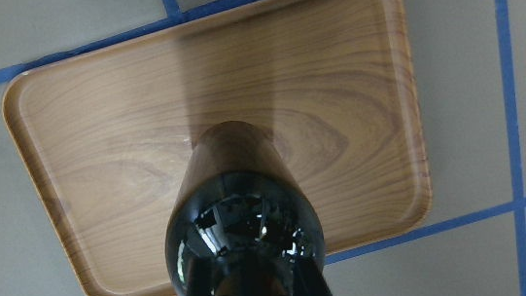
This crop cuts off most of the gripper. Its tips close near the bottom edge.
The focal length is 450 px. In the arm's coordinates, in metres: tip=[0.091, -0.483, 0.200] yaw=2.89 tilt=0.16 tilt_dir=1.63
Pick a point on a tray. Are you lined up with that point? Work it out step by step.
Tray: pixel (308, 63)
Going straight down, the gripper lands at: (249, 272)
Error right in the picture ≈ 0.070 m
Error up in the picture ≈ 0.049 m
Picture right, in the arm's axes = (cos(yaw), sin(yaw)) = (cos(2.89), sin(2.89)) = (-0.969, 0.249)
Picture up, in the arm's axes = (-sin(yaw), cos(yaw)) = (-0.249, -0.969)
Move = error right × picture right + error up × picture up = 0.070 × (-0.969, 0.249) + 0.049 × (-0.249, -0.969) = (-0.080, -0.030) m
Target = tip + move = (0.091, -0.483) + (-0.080, -0.030) = (0.011, -0.513) m
Distance to move = √((-0.080)² + (-0.030)²) = 0.085 m
Lined up (within 0.02 m)? 0.085 ≥ 0.02, so no
